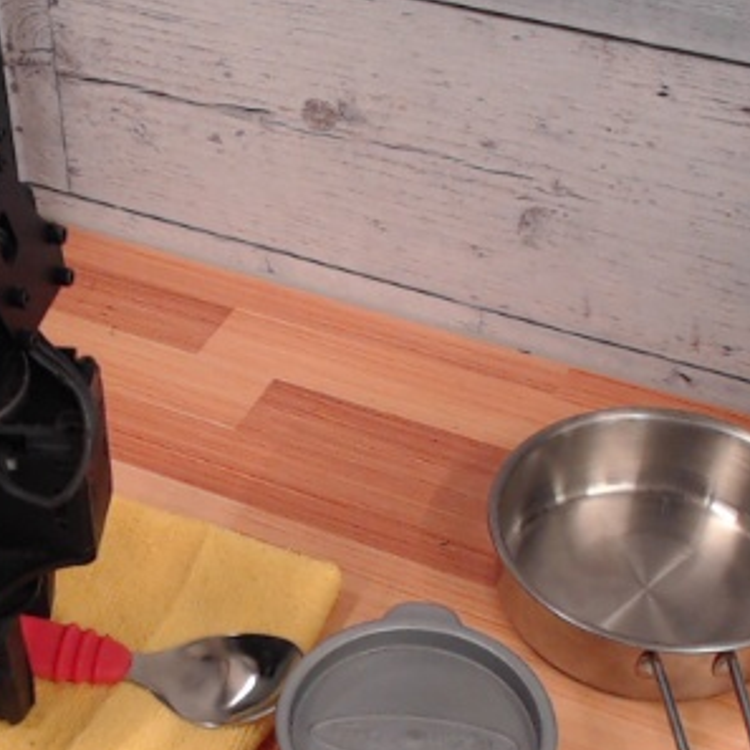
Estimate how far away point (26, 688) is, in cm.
41.7
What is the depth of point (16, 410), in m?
0.358
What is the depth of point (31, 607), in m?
0.456
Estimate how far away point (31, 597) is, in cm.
45.3
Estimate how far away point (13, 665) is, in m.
0.397
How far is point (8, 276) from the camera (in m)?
0.335
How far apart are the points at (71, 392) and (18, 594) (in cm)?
10.7
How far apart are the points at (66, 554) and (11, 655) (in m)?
0.031
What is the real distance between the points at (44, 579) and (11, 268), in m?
0.131
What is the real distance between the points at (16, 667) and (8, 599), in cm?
5.8
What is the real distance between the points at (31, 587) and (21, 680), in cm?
4.7
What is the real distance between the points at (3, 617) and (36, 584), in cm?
5.8
